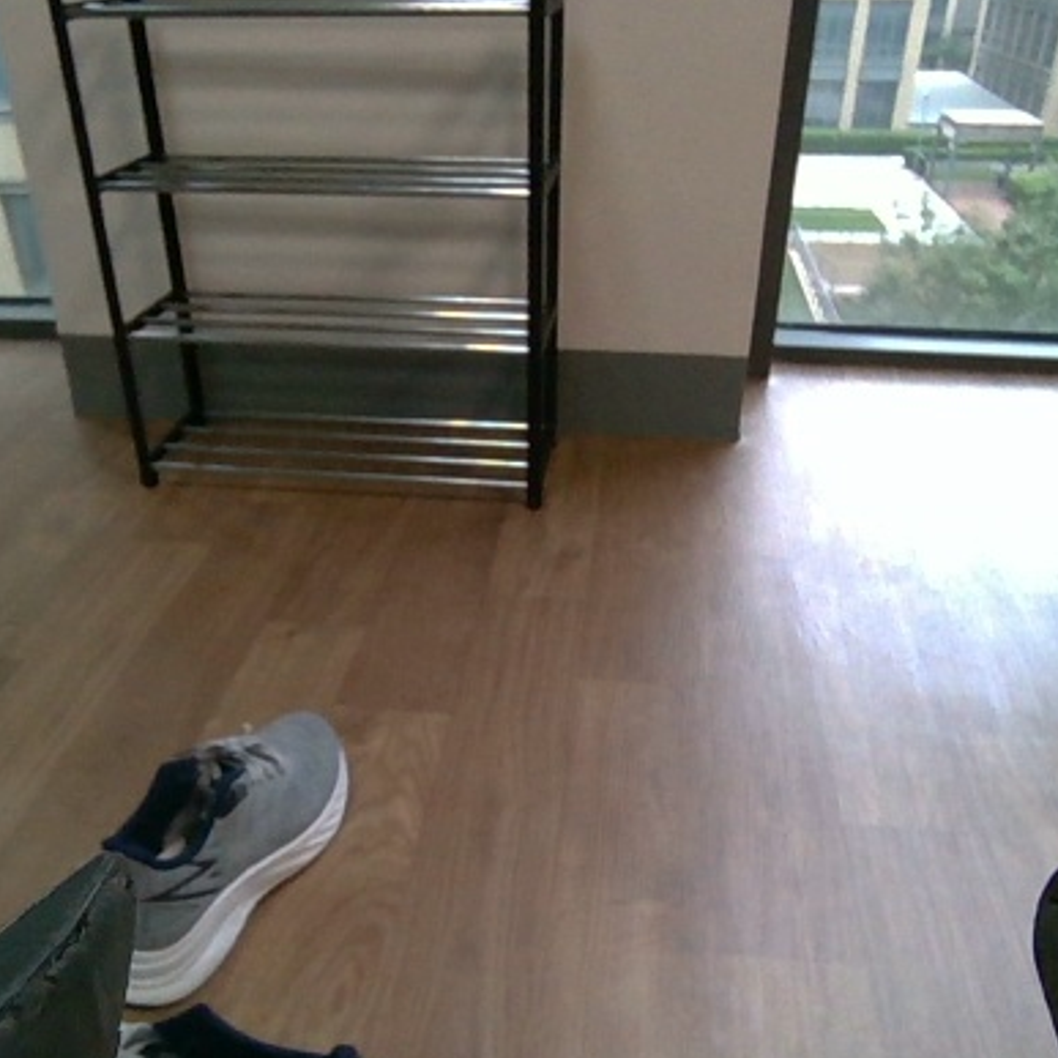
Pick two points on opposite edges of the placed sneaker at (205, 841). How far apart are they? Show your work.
Actual size ≈ 10.4 cm
Edge pixels: (148, 790), (264, 894)
Size in the image = √((264 − 148)² + (894 − 790)²) = 156 px
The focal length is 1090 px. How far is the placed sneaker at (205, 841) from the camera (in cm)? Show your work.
Distance from the camera = focal length × actual size ÷ size in the image = 1090 × 10.4 ÷ 156 = 72.7 cm
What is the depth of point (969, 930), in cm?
74.0
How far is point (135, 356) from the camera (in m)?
1.460
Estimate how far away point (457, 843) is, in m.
0.818
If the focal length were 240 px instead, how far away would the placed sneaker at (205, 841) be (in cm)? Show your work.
Distance from the camera = focal length × actual size ÷ size in the image = 240 × 10.4 ÷ 156 = 16.0 cm
